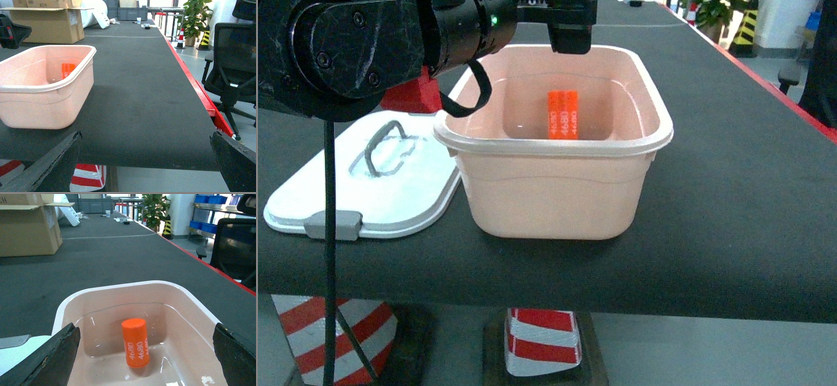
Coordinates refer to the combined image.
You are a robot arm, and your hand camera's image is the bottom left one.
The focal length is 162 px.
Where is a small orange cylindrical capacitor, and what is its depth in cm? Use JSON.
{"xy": [136, 343], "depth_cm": 30.3}
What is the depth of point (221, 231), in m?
1.161
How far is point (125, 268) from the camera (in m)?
0.775
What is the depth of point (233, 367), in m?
0.081
